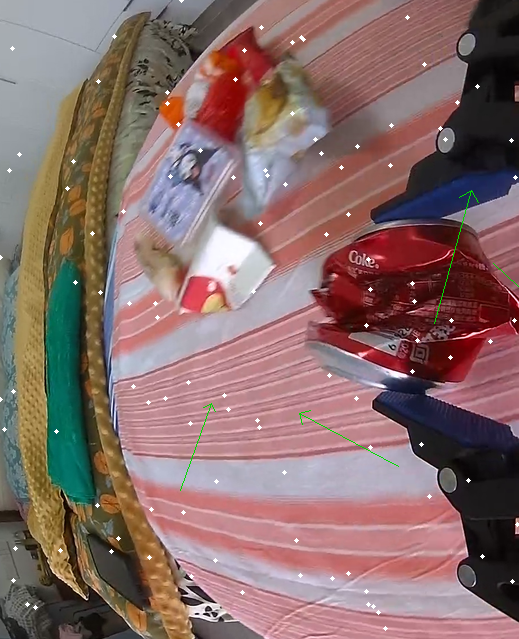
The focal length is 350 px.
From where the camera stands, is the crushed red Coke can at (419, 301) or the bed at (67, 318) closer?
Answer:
the crushed red Coke can
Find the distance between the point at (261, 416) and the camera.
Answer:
217 mm
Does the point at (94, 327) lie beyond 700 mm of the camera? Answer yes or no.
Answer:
no
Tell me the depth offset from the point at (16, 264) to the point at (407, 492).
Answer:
-1865 mm
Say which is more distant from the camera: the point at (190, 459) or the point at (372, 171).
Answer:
the point at (190, 459)
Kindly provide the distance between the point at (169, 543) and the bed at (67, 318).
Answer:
322 mm
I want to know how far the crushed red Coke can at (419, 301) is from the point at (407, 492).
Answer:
102 mm
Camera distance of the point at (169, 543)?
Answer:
290 mm
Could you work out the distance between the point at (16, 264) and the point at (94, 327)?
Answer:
2205 mm
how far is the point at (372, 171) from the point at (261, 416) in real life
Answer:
164 mm
